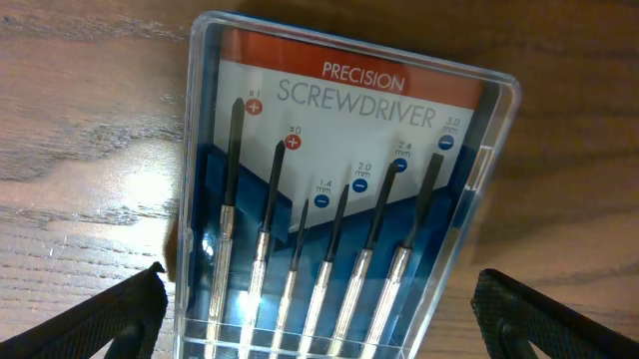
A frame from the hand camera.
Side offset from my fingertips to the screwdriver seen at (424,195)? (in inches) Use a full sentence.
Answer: I need to move sideways to line up with the screwdriver seen at (424,195), and the move is 1.2 in to the right.
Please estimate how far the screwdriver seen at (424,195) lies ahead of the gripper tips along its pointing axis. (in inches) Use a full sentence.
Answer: In the pointing direction, the distance still to close between the jaws and the screwdriver seen at (424,195) is 0.3 in.
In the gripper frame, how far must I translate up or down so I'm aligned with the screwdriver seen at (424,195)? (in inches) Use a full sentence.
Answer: On the wrist cam picture, the screwdriver seen at (424,195) is away from where the fingers aim, vertically, by 1.2 in up.
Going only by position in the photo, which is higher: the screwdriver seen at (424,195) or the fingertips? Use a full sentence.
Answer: The screwdriver seen at (424,195) is higher in the photo.
